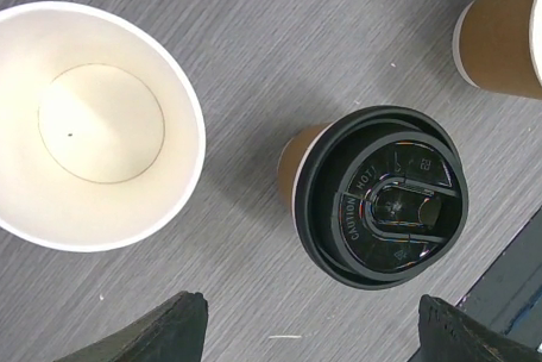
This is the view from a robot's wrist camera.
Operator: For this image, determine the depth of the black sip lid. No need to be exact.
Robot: Roughly 210 mm
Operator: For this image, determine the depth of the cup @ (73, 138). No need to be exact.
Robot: Roughly 241 mm
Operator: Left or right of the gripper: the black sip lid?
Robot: Right
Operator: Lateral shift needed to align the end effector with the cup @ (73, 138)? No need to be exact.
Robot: Left: 125 mm
